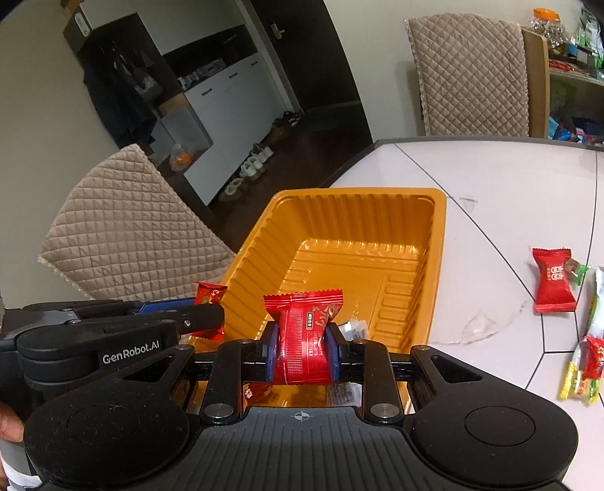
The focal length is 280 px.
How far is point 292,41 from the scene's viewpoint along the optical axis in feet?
7.390

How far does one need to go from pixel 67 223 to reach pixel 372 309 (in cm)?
75.0

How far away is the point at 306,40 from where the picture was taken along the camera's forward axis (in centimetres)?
218.8

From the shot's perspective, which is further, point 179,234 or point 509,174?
point 179,234

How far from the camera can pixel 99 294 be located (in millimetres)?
620

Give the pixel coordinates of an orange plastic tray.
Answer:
(340, 212)

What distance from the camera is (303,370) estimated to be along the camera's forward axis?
0.115 meters

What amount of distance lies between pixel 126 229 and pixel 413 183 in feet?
2.400

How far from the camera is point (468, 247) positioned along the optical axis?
0.290 m

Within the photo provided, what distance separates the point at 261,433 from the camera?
0.050m

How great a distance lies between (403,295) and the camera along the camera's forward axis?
11.18 inches

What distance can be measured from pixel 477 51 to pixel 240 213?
1.749m

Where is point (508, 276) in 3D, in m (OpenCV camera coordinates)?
(0.223, 0.017, 0.246)

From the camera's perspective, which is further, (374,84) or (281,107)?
(281,107)

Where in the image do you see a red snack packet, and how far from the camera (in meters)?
(304, 329), 0.133 meters

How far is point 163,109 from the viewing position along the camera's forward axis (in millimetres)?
1795

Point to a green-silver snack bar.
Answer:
(587, 359)

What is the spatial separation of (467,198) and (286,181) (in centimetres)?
179.2

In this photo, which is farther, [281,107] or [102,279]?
[281,107]

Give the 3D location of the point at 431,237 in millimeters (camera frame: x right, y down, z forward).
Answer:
(117, -22, 237)
